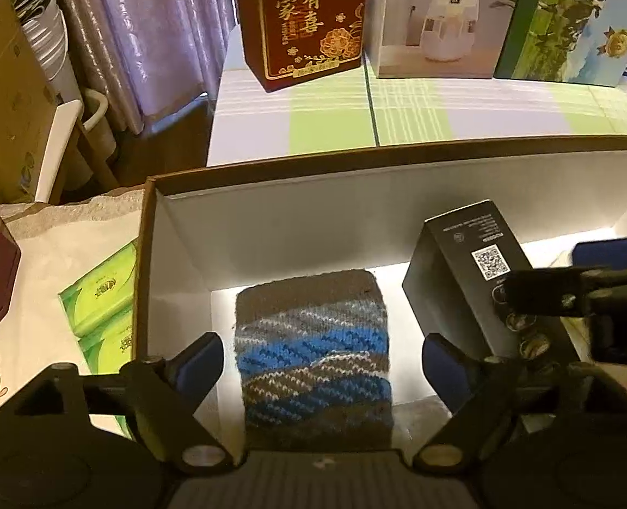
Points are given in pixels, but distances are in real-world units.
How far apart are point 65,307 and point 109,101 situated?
1100mm

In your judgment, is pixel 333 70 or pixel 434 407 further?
pixel 333 70

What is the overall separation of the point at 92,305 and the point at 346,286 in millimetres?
380

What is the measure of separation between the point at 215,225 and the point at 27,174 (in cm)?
81.6

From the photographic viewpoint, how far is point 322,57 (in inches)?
14.14

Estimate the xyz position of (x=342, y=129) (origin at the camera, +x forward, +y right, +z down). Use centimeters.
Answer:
(34.5, 2.5, -11.1)

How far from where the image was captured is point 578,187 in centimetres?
22.0

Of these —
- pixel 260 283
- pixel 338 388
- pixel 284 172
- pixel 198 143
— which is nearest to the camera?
pixel 284 172

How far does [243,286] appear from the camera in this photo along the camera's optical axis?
0.265 meters

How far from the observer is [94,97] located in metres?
1.190

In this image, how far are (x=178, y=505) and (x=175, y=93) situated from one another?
1.581 meters

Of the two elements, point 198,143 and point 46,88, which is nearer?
point 46,88

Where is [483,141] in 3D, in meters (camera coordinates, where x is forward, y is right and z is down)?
(0.177, 0.081, -0.054)

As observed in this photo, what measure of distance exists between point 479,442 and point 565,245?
0.277 meters

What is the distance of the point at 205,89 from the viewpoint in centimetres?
145.6

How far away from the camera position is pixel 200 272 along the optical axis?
237 millimetres

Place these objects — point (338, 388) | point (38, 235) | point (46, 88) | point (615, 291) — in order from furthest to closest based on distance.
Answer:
point (46, 88) > point (38, 235) > point (338, 388) > point (615, 291)

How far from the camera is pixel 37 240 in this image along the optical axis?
628 mm

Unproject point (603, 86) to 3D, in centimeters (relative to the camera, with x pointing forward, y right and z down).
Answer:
(38.9, 37.2, -21.4)

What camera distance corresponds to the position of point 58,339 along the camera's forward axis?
0.533 metres

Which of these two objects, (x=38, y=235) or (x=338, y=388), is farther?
(x=38, y=235)

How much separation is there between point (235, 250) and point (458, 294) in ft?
0.396

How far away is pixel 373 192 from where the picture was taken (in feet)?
0.649
